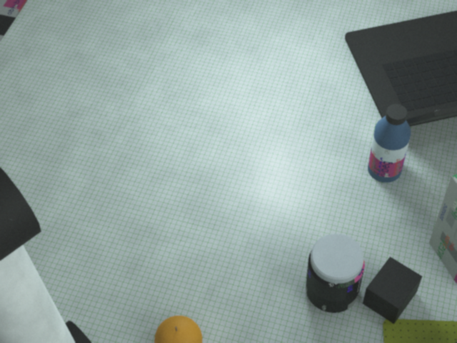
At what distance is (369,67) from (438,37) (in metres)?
0.15

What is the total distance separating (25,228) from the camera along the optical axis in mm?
668

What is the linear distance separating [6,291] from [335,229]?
24.28 inches

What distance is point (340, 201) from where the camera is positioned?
48.65 inches

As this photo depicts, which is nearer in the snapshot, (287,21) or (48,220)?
(48,220)

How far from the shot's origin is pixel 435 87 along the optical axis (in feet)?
4.43

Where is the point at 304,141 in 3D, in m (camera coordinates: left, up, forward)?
(-0.126, 0.050, 1.309)

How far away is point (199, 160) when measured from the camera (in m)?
1.29

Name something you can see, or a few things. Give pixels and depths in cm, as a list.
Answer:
- box [391, 289]: 108.7 cm

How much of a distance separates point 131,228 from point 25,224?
557mm

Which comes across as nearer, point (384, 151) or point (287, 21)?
point (384, 151)

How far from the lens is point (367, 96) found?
1.36m

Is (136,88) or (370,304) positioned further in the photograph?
(136,88)

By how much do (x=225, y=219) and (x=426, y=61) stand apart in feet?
1.55

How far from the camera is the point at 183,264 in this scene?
118.0cm

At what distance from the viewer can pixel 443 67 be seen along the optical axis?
1377mm

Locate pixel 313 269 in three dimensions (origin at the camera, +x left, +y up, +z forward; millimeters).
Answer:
(-115, -132, 1064)

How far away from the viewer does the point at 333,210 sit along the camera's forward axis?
122.7 cm
